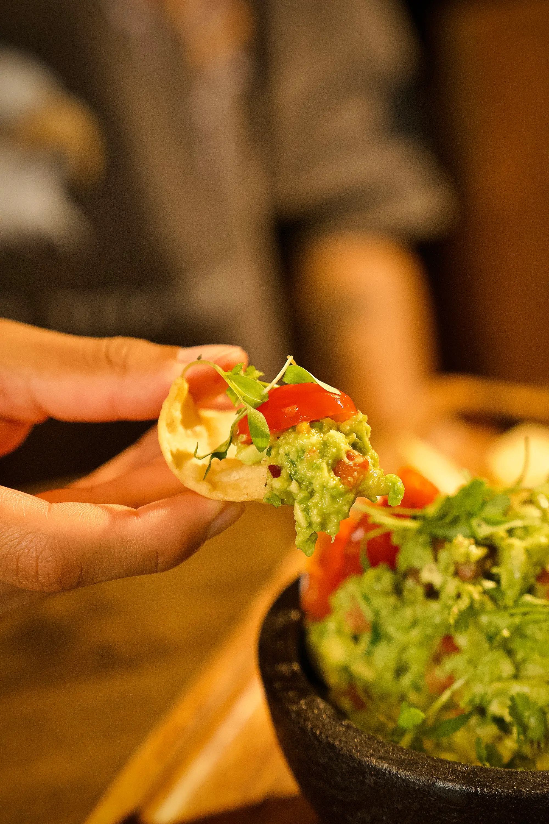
Query: How long is the guacamole on chip seen at (276, 448), measured along its longest visible side in meters? Answer in JSON.
Result: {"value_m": 0.065}
Query: The guacamole on chip seen at (276, 448) vs the round tortilla chip seen at (207, 438), which is nearer the lens? Answer in JSON.
Result: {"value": "guacamole on chip"}
